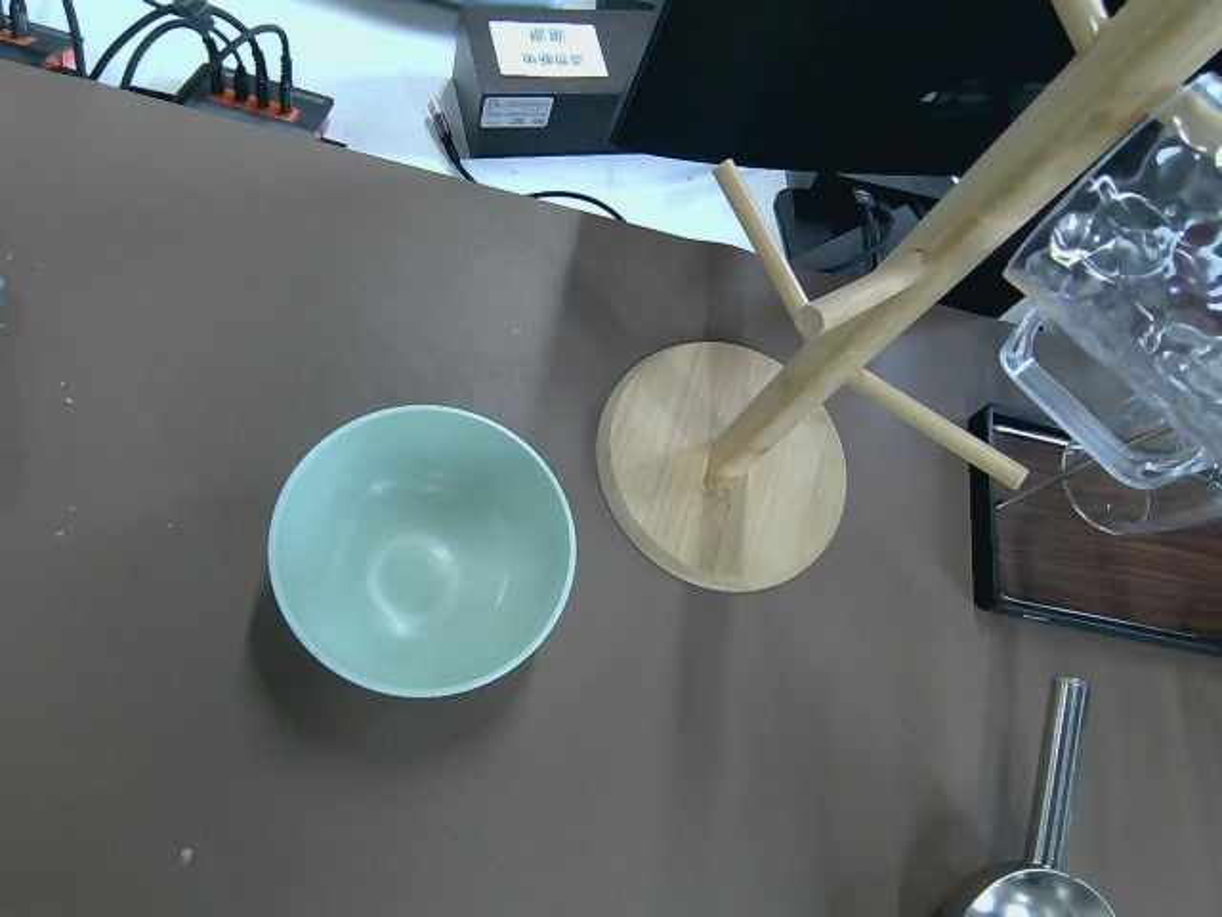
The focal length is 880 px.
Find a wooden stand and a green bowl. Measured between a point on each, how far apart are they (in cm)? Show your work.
Wooden stand: pixel (718, 444), depth ≈ 48.2 cm
Green bowl: pixel (422, 545), depth ≈ 43.6 cm
Gap across the image ≈ 16.0 cm
Depth gap = 48.2 − 43.6 = 4.6 cm
Straight-line distance = √(gap across the image² + depth gap²) = √(16.0² + 4.6²) = 16.6 cm
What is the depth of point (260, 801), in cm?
38.9
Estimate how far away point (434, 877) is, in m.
0.396
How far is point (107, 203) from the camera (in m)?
0.472
